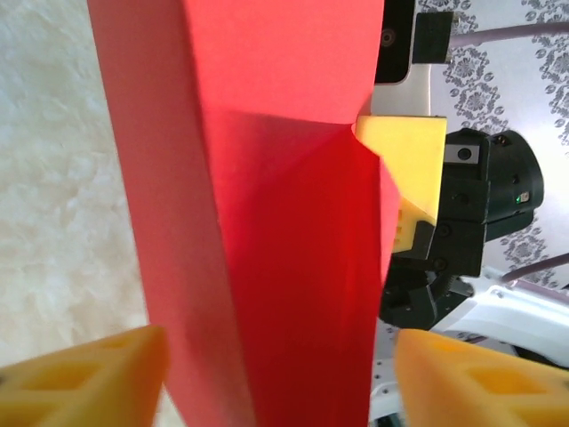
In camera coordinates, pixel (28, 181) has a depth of 309 millimetres.
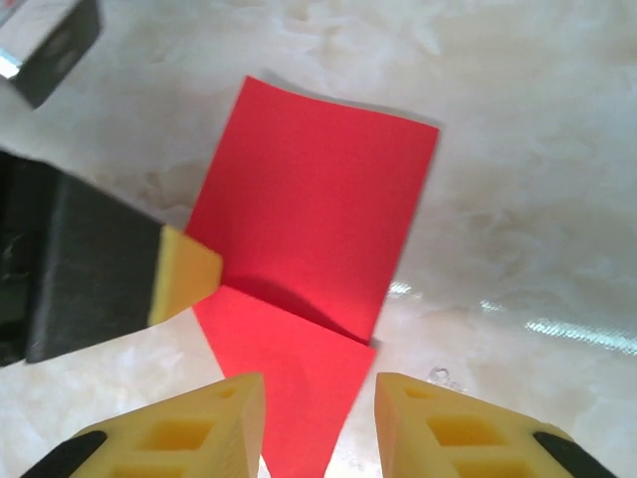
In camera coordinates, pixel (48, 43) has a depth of 114 millimetres.
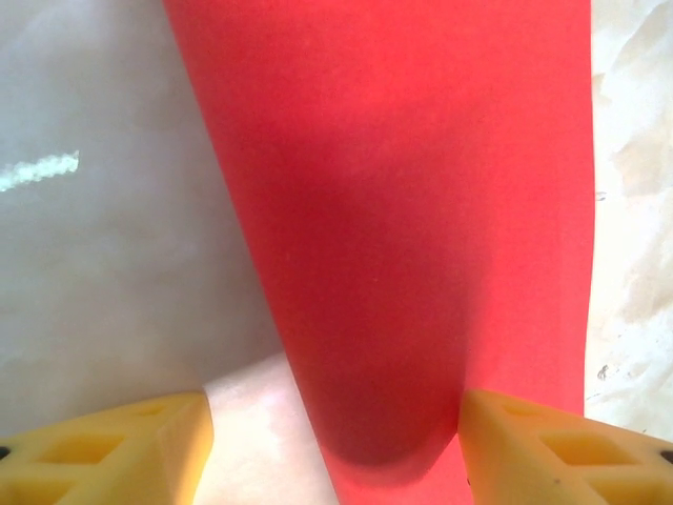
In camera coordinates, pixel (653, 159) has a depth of 118 millimetres.
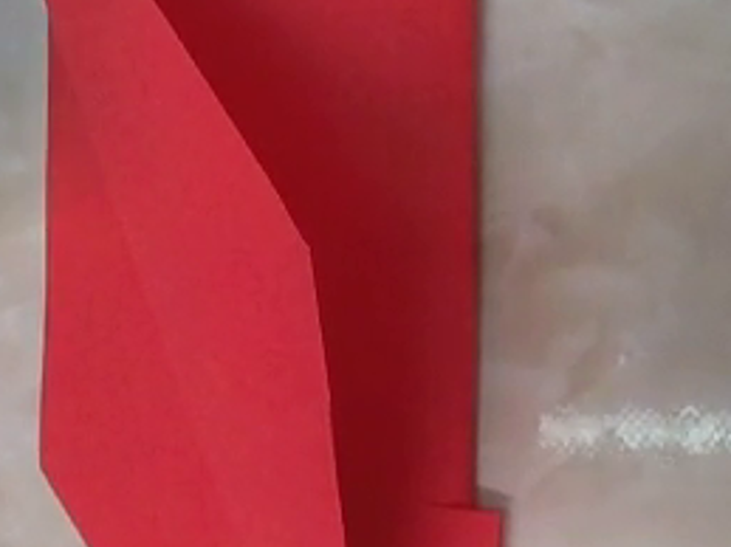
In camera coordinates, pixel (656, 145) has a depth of 154 millimetres.
